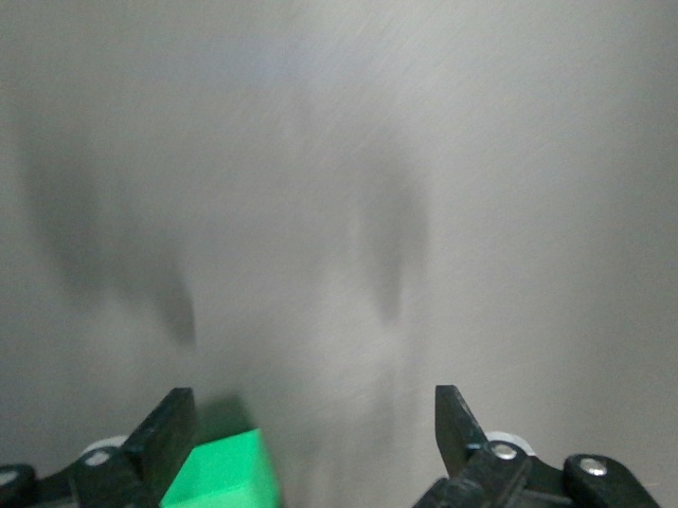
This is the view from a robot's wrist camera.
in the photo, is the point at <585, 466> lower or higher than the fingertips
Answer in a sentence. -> In the photo, the point at <585, 466> appears lower than the fingertips.
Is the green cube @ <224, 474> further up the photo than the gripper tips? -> No.
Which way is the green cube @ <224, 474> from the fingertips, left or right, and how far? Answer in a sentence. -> The lateral shift required before the jaws line up with the green cube @ <224, 474> is 37 millimeters left.
